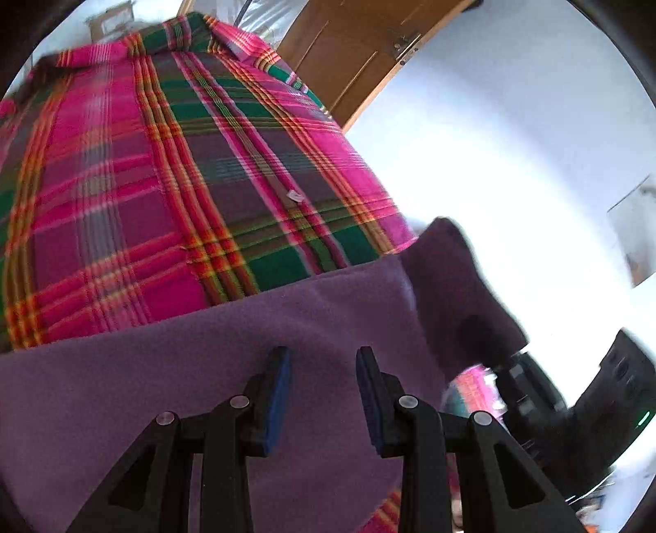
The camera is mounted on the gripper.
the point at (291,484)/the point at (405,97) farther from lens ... the point at (405,97)
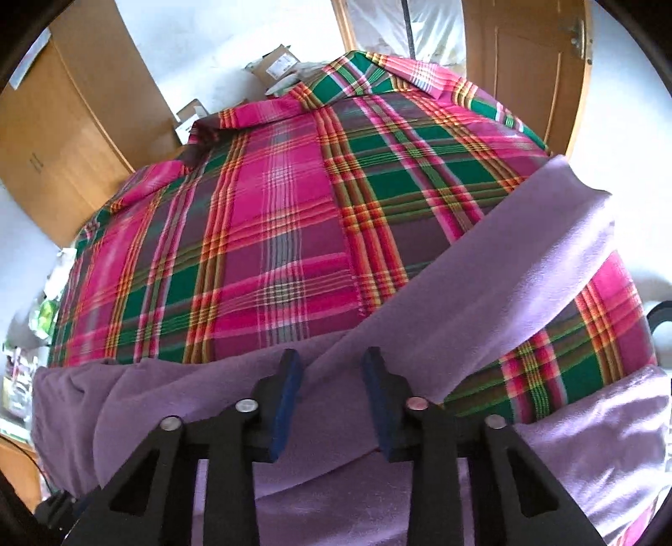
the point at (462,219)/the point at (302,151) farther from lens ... the point at (302,151)
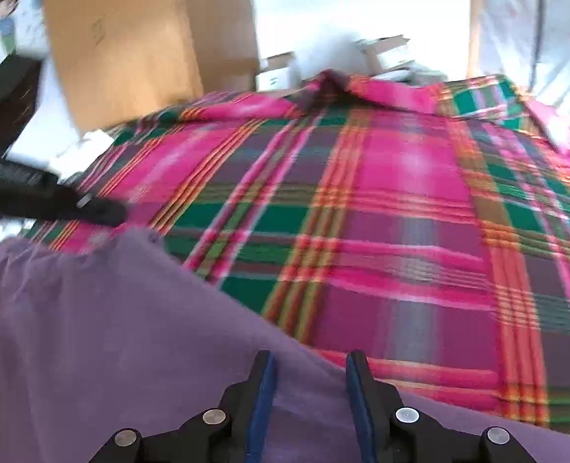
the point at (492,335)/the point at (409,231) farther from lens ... the point at (409,231)
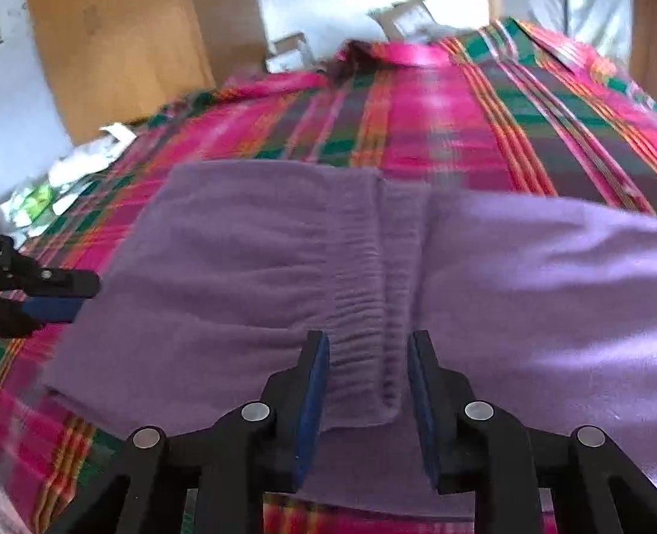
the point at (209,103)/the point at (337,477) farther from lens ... the point at (209,103)
